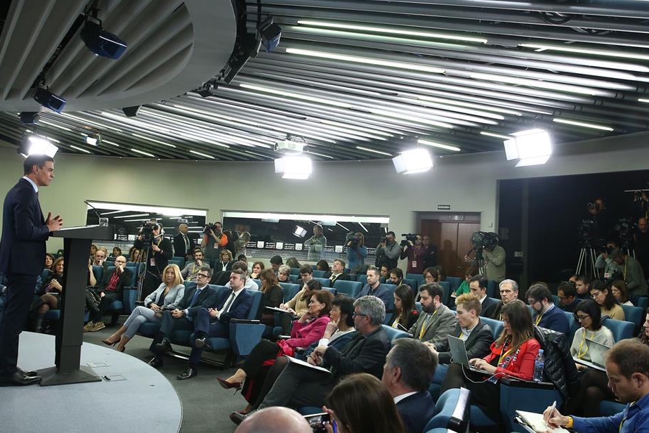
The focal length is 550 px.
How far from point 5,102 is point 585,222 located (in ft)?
29.9

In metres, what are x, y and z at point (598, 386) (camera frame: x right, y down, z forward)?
(1.86, 1.15, 3.67)

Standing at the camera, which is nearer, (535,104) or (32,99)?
(535,104)

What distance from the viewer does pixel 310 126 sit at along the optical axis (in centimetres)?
850

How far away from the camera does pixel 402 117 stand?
24.5 feet

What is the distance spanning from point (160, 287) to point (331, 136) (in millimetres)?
3741

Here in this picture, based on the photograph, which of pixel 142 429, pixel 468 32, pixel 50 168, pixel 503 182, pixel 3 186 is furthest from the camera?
pixel 3 186

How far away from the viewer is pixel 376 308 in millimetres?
3875

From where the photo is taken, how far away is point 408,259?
10532mm

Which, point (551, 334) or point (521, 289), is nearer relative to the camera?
point (551, 334)

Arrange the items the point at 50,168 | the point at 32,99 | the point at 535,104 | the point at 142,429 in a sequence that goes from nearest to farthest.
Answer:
1. the point at 142,429
2. the point at 50,168
3. the point at 535,104
4. the point at 32,99

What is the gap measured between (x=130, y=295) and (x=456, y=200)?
5.83 m

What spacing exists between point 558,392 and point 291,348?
2313mm

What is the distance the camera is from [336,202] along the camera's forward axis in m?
11.9

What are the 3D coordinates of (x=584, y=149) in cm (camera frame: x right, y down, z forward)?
(403, -104, 833)

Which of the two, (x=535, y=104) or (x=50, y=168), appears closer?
(x=50, y=168)

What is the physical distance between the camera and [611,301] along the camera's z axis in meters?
5.39

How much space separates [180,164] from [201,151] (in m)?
1.69

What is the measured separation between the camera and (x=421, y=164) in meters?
8.32

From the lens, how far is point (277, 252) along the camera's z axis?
12.7 meters

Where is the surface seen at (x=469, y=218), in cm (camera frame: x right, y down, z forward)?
(275, 3, 1031)

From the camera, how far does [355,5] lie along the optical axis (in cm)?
401

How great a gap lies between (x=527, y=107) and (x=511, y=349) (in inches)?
142
